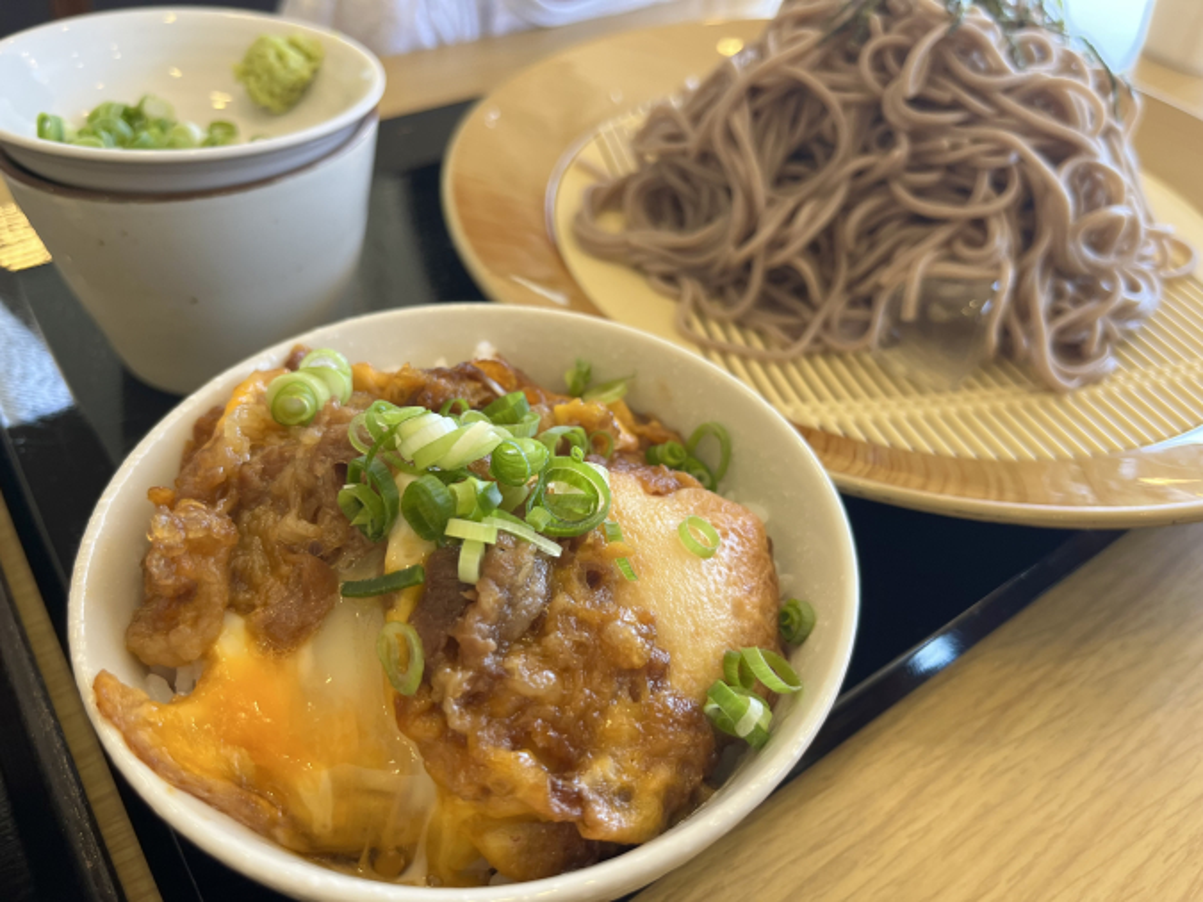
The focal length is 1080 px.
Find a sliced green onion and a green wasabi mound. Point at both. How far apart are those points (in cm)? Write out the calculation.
Sliced green onion: pixel (451, 444), depth ≈ 16.2 cm
Green wasabi mound: pixel (280, 70), depth ≈ 25.6 cm
Offset across the image ≈ 10.4 cm
Depth offset = 25.6 − 16.2 = 9.4 cm
Straight-line distance = √(offset across the image² + depth offset²) = √(10.4² + 9.4²) = 14.0 cm
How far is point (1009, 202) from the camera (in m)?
0.292
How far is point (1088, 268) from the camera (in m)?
0.295
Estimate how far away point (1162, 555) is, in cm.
23.3
